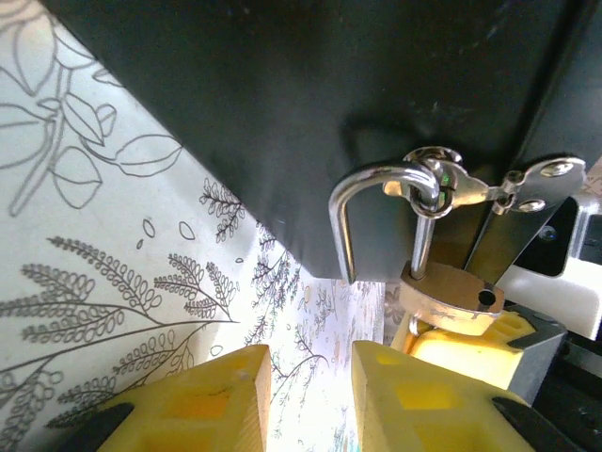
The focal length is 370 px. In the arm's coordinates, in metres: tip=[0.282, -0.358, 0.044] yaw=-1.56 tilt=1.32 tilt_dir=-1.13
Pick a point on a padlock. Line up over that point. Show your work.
Padlock: pixel (451, 295)
Where the gripper would land: (212, 350)
Error right in the image ≈ 0.035 m
Error up in the image ≈ 0.012 m
Image right, in the arm's axes = (cos(yaw), sin(yaw)) = (cos(-1.56), sin(-1.56)) = (0.011, -1.000)
Image up, in the arm's axes = (-sin(yaw), cos(yaw)) = (1.000, 0.011)
Move = error right · image right + error up · image up = 0.035 · (0.011, -1.000) + 0.012 · (1.000, 0.011) = (0.012, -0.035) m
Goal = tip + move = (0.282, -0.358) + (0.012, -0.035) = (0.294, -0.393) m
Distance to move = √(0.012² + (-0.035)²) = 0.037 m
Lined up to begin with (within 0.02 m)? 0.037 ≥ 0.02, so no
